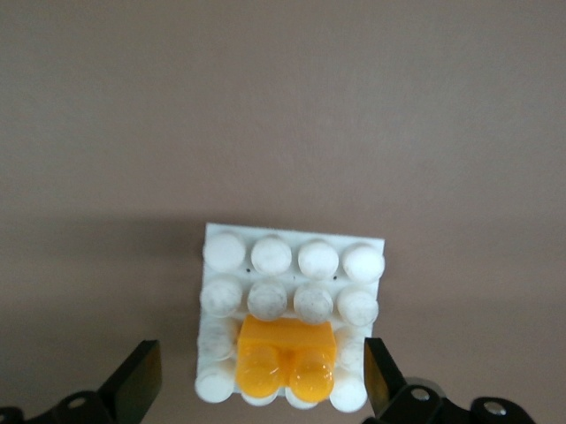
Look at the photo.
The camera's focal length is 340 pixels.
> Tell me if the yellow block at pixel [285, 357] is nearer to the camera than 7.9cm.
Nope.
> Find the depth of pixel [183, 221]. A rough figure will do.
24cm.
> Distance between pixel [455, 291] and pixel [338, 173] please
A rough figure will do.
12cm.
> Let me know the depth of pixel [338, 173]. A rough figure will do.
24cm.
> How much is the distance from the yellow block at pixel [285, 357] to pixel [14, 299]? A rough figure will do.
20cm.
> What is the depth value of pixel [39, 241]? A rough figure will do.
24cm.
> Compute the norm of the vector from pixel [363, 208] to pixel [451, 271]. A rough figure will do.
8cm.
